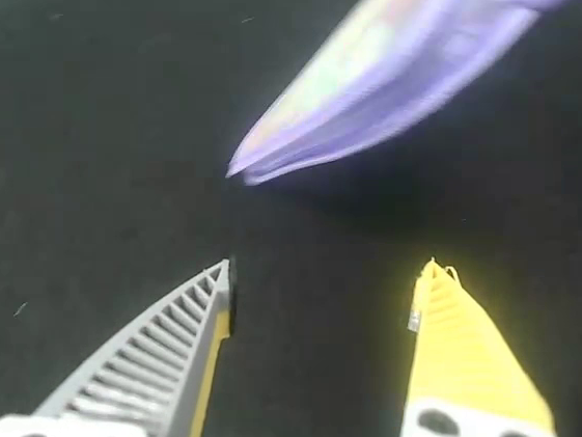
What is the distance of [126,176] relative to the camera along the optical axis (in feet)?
1.11

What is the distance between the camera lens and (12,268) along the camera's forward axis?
0.32 metres

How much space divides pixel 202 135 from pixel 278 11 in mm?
128

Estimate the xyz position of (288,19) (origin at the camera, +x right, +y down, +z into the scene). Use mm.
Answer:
(-2, -163, 381)

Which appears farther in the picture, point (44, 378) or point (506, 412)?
point (44, 378)

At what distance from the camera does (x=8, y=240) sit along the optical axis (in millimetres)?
327

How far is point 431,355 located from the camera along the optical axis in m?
0.10

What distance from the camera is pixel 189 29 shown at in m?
0.39

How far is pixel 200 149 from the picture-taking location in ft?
1.12

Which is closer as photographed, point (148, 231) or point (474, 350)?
point (474, 350)

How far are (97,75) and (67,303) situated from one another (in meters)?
0.18

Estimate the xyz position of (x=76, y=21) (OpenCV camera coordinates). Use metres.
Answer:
(-0.182, -0.167, 0.397)

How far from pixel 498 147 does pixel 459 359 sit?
260 mm

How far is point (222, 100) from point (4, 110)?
0.564 ft

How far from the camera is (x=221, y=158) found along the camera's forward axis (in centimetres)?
33.7

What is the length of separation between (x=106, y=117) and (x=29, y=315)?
15.1 cm

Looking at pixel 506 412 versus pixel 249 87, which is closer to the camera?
pixel 506 412

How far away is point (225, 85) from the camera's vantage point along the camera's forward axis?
361 millimetres

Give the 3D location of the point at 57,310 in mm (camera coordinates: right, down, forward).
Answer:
(-151, 60, 307)

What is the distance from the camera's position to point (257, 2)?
39.0cm

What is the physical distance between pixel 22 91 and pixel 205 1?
165mm
